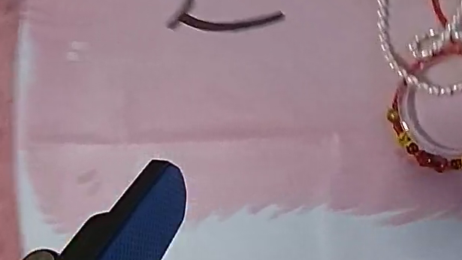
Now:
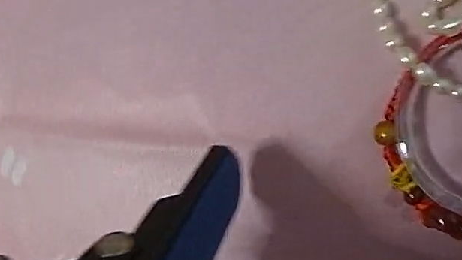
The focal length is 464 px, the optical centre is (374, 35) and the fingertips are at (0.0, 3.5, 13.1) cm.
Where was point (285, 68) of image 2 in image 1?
[333, 84]
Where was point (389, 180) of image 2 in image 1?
[397, 141]
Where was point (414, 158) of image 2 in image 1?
[410, 128]
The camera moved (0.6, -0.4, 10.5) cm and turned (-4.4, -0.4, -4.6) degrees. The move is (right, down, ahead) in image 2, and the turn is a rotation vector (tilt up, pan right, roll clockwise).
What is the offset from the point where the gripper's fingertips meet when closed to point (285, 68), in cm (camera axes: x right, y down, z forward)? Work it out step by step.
In image 1: (333, 84)
Lens distortion: small
With the camera's turn undone = (333, 84) rotated by (4.4, 0.4, 4.6) degrees = (334, 45)
Disparity in x = 334 - 285 = 49 px
Pixels from centre = 334 - 374 = -40 px
Depth = (focal length · move right - pixels from centre · move ahead) / disparity = (464 · 0.6 - (-40) · 10.5) / 49 = (278.4 - (-420)) / 49 = 698.4 / 49 = 14.3 cm
Right of the camera = (x - centre x) · depth / focal length = (285 - 374) · 14.3 / 464 = -2.7 cm
Down from the camera = (y - centre y) · depth / focal length = (68 - 35) · 14.3 / 464 = 1.0 cm
From the fingertips = (right, down, depth) - fingertips = (-2.7, 1.0, 14.3) - (0.0, 3.5, 13.1) = (-2.7, -2.5, 1.2) cm
Between the fingers? no
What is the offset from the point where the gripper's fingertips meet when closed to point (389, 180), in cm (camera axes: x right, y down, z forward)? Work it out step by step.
In image 1: (397, 141)
Lens distortion: small
With the camera's turn undone = (397, 141) rotated by (4.4, 0.4, 4.6) degrees = (393, 106)
Disparity in y = 106 - 180 = -74 px
Pixels from centre = 106 - 35 = 71 px
Depth = (focal length · move down - pixels from centre · move ahead) / disparity = (464 · (-0.4) - 71 · 10.5) / (-74) = (-185.6 - 745.5) / (-74) = -931.1 / (-74) = 12.6 cm
Right of the camera ≈ 0.4 cm
Down from the camera ≈ 4.1 cm
From the fingertips = (right, down, depth) - fingertips = (0.4, 4.1, 12.6) - (0.0, 3.5, 13.1) = (0.4, 0.6, -0.5) cm
Between the fingers? yes
